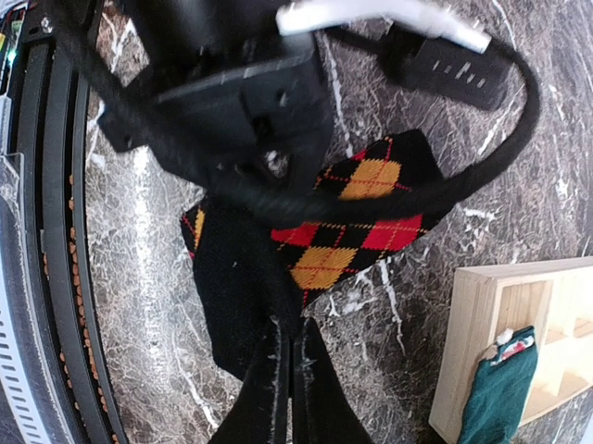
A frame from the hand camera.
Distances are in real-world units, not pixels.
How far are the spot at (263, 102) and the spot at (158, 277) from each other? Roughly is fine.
17 cm
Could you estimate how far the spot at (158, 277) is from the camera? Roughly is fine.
21 cm
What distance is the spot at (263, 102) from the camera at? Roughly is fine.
7 cm
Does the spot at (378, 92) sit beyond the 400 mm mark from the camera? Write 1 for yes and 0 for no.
0
